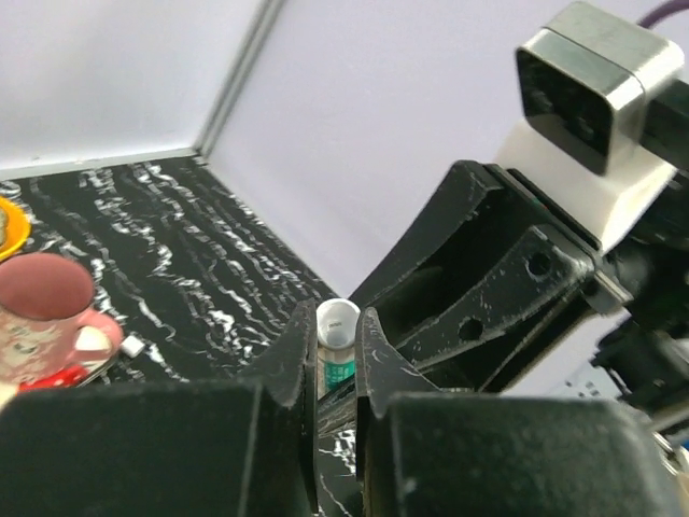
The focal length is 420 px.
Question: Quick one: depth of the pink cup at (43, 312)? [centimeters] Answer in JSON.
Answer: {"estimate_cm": 39.0}

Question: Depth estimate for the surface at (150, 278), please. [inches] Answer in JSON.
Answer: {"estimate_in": 24.8}

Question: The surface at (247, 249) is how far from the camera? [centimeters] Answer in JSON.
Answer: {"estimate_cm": 80.2}

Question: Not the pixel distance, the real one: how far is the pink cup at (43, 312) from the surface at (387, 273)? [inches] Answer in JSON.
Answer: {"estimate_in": 14.7}

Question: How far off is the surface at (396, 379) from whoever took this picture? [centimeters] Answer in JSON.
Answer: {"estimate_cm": 8.4}

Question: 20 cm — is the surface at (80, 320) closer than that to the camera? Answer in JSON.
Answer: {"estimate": false}

